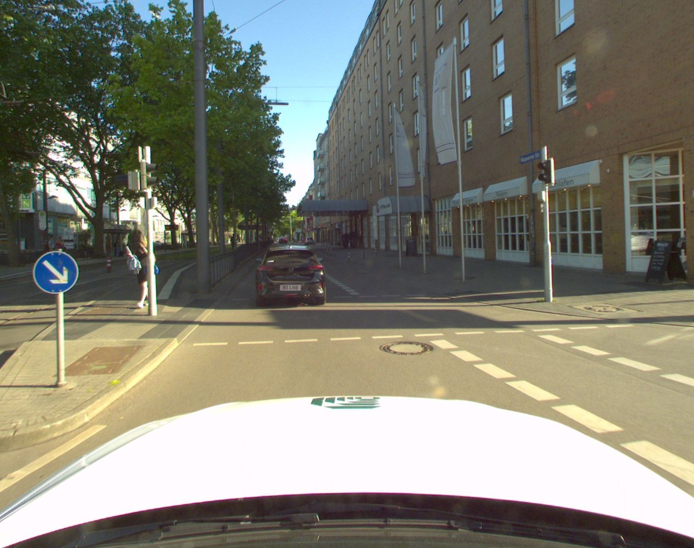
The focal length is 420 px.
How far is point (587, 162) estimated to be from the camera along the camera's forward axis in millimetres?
14262

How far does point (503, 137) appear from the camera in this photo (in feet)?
62.9

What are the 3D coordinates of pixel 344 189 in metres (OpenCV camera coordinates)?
(-0.40, -12.62, 62.84)

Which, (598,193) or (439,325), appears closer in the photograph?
(439,325)

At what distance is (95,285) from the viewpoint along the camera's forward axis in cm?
1500

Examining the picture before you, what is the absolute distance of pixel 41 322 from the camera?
316 inches

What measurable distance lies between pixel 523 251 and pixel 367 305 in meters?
11.7

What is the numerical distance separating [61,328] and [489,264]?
16.0 meters

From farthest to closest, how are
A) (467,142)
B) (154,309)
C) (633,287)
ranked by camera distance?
1. (467,142)
2. (633,287)
3. (154,309)

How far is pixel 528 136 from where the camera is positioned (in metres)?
17.4

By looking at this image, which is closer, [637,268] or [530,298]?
[530,298]

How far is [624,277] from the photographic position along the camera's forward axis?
12.8 m

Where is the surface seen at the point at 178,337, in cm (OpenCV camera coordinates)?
(-262, 96, 664)

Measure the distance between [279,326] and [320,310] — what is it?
1.88 m

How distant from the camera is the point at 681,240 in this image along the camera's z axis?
11982 millimetres

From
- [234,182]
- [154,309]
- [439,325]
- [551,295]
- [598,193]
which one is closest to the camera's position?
[439,325]

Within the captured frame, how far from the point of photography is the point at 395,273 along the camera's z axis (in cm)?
1793

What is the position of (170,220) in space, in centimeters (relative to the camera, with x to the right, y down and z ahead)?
(-2467, -748, 5817)

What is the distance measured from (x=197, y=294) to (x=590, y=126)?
45.3 feet

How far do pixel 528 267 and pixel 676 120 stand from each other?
22.7 ft

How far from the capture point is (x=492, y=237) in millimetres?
20934

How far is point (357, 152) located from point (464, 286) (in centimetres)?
4359

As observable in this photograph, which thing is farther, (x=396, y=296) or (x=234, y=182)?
(x=234, y=182)
